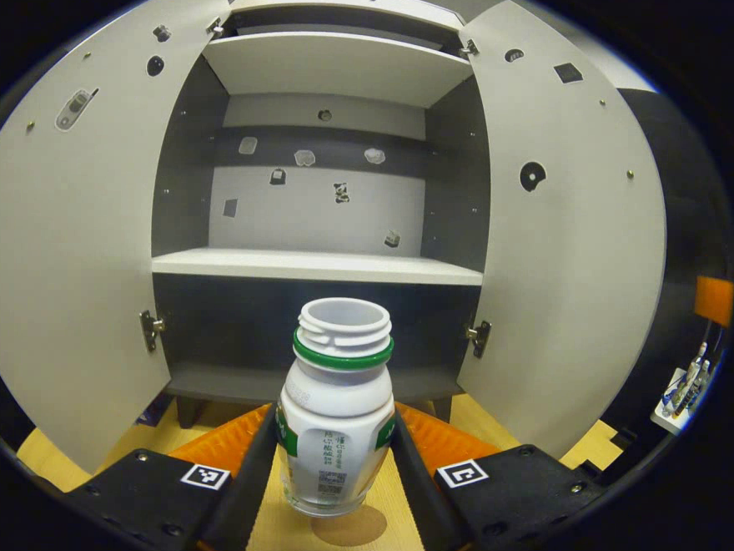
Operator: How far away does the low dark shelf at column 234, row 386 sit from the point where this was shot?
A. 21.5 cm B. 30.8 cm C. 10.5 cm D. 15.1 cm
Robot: B.
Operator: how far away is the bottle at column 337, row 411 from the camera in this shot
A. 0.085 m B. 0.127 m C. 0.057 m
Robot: A.
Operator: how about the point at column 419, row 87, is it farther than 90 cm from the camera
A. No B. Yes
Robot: A.
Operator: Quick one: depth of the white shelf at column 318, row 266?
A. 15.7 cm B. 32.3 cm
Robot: B.
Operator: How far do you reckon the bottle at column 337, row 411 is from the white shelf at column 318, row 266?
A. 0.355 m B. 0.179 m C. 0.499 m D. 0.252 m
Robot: D.
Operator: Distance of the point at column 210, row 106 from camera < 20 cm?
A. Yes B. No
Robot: B.
